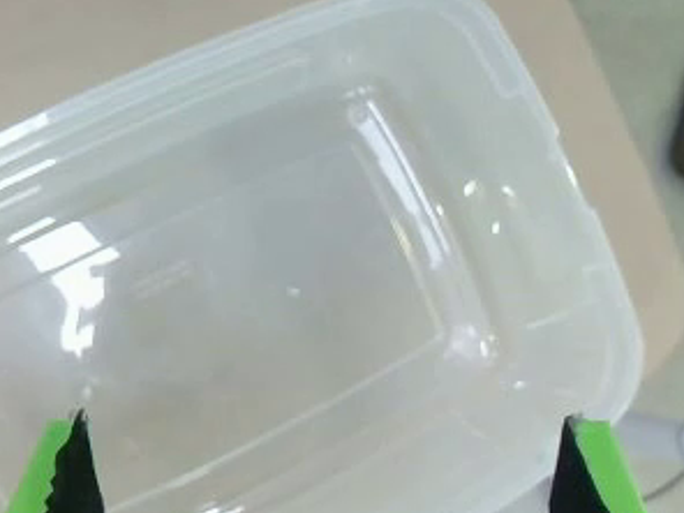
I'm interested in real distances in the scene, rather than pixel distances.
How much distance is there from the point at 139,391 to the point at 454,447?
15.4 cm

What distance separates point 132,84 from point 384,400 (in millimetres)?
204

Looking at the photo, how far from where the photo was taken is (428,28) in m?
0.342

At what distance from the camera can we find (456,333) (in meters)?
0.429

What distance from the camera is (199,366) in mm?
394

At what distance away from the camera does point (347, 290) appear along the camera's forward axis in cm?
41.5

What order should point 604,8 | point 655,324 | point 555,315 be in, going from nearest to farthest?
point 555,315 → point 655,324 → point 604,8

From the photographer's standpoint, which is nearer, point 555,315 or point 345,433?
point 555,315

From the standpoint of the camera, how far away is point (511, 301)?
0.415 meters

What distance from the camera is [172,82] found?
309mm

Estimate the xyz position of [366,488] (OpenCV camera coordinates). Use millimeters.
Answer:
(13, 113, 398)

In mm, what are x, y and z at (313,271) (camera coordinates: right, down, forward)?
(-14, 7, 411)

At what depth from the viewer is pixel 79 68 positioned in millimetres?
386

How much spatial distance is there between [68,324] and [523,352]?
22.4cm

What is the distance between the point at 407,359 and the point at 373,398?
27 millimetres

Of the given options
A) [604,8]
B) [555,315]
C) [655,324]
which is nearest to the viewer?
[555,315]

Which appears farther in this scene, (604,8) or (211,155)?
(604,8)

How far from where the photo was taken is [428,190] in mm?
423

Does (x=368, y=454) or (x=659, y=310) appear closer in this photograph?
(x=368, y=454)

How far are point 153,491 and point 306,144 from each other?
18.5 cm

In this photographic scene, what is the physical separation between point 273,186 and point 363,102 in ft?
0.203

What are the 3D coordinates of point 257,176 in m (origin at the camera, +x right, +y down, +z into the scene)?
(-0.041, -0.039, 0.405)

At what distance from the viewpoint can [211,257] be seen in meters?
0.398
